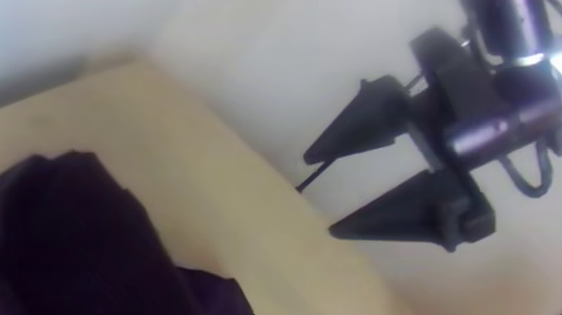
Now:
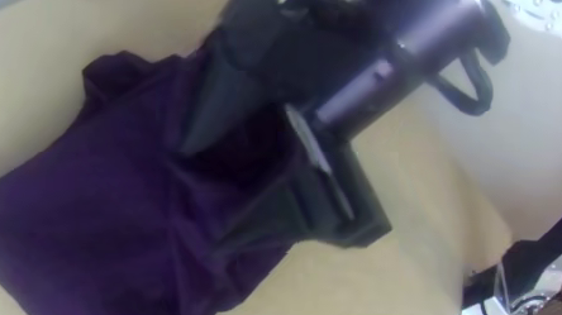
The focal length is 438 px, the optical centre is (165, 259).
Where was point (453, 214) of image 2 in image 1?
out of view
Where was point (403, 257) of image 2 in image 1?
out of view
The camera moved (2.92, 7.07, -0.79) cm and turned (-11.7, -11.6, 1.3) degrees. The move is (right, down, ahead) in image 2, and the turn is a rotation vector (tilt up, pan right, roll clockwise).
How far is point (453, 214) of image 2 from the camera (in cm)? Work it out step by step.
In image 1: out of view, so can't triangulate
Estimated depth ≈ 54.7 cm
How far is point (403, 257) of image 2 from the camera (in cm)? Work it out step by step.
In image 1: out of view, so can't triangulate
Estimated depth ≈ 46.4 cm
